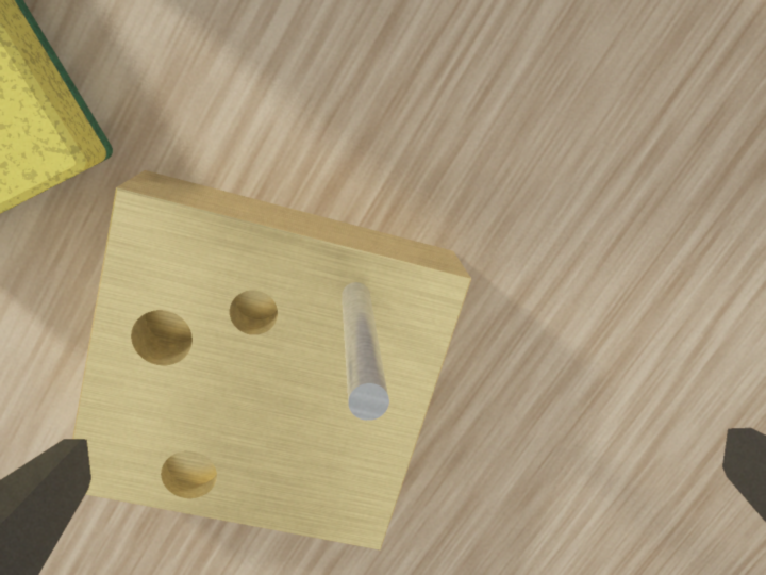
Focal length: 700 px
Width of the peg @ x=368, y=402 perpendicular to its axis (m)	0.008 m
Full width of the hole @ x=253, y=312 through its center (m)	0.014 m
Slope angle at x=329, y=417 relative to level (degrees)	0 deg
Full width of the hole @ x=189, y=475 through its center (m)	0.017 m
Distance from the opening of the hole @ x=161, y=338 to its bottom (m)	0.017 m
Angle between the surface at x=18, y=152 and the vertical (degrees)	90 deg
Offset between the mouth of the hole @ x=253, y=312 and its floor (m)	0.013 m
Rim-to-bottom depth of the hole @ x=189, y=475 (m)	0.007 m
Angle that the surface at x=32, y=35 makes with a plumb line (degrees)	2 deg
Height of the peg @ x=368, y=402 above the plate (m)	0.066 m
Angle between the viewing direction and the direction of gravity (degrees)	19 deg
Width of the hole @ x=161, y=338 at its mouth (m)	0.017 m
